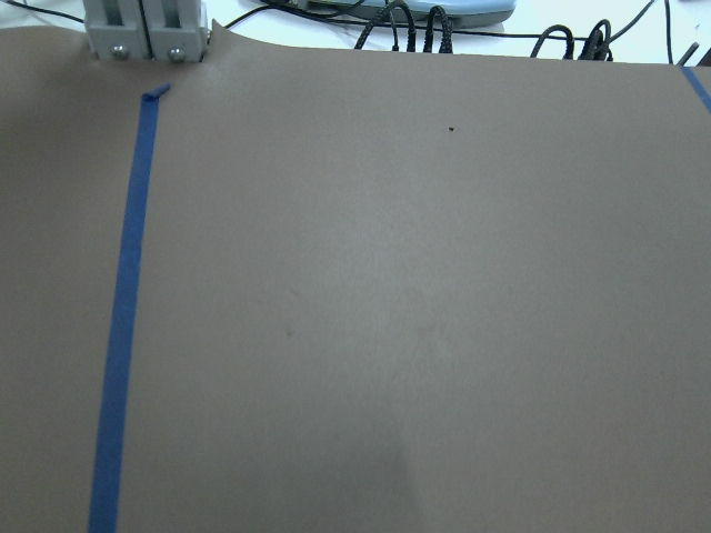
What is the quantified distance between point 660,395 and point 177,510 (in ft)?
0.747

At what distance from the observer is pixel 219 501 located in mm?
201

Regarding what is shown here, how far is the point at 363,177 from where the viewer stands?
0.993ft

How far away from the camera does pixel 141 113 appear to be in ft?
0.997

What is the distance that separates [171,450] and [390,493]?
0.298 ft

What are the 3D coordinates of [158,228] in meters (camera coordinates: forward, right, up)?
(0.264, -0.102, 0.019)

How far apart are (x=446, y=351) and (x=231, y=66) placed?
231 mm

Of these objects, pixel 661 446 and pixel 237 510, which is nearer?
pixel 237 510

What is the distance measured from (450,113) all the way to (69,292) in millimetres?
251

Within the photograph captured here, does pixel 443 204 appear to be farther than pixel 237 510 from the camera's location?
Yes

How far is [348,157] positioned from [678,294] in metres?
0.204

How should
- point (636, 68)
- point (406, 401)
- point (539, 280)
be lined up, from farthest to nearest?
point (636, 68), point (539, 280), point (406, 401)

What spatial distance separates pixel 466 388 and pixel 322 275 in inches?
3.50

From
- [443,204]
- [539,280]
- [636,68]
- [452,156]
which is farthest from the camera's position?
[636,68]

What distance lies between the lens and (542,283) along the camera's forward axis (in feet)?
0.917

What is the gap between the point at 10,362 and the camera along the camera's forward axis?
0.713 ft

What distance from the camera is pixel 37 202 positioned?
0.858 ft

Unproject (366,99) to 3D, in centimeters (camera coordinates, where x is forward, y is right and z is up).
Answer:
(34.0, 0.6, 11.0)

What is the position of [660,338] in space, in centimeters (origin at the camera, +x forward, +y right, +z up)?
(27.1, 16.0, -3.9)

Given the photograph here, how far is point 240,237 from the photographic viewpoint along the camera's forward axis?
0.268 m

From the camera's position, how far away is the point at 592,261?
0.293 m

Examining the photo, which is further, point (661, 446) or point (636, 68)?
point (636, 68)

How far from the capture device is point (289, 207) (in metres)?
0.283
